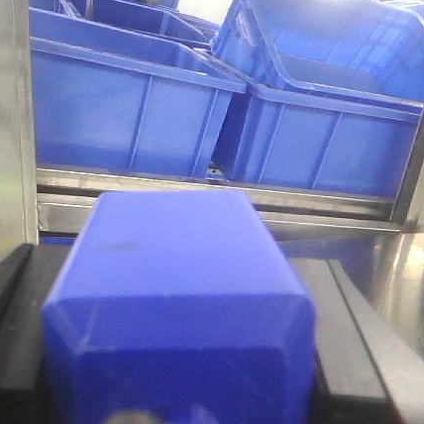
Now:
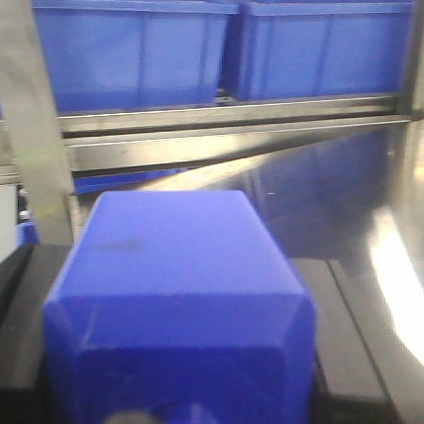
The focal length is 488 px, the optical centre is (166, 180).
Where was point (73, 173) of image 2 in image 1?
[41, 232]
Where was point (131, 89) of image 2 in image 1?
[120, 150]
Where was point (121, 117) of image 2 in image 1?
[106, 179]
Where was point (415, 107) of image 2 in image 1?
[408, 217]
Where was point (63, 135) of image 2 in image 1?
[39, 188]
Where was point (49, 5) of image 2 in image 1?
[48, 49]
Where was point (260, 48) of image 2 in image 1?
[261, 131]
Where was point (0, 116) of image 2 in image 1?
out of view
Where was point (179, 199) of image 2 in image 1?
moved
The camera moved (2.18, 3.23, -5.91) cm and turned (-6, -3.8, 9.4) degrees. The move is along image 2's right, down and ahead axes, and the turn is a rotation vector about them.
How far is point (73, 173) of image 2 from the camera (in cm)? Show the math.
In image 1: (41, 232)
Lens distortion: small
Without the rotation = (41, 232) rotated by (6, 3.8, -9.4) degrees = (81, 197)
Disparity in y = 197 - 173 = 24 px
Pixels from centre = 197 - 180 = 17 px
Depth = (focal length * move down - pixels from centre * move ahead) / disparity = (488 * 3.23 - 17 * (-5.91)) / 24 = (1576.24 - (-100.47)) / 24 = 1676.71 / 24 = 69.9 cm
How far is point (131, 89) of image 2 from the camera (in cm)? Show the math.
In image 1: (120, 150)
Lens distortion: small
Without the rotation = (120, 150) rotated by (6, 3.8, -9.4) degrees = (144, 104)
Disparity in y = 104 - 89 = 15 px
Pixels from centre = 104 - 180 = -76 px
Depth = (focal length * move down - pixels from centre * move ahead) / disparity = (488 * 3.23 - (-76) * (-5.91)) / 15 = (1576.24 - 449.16) / 15 = 1127.08 / 15 = 75.1 cm
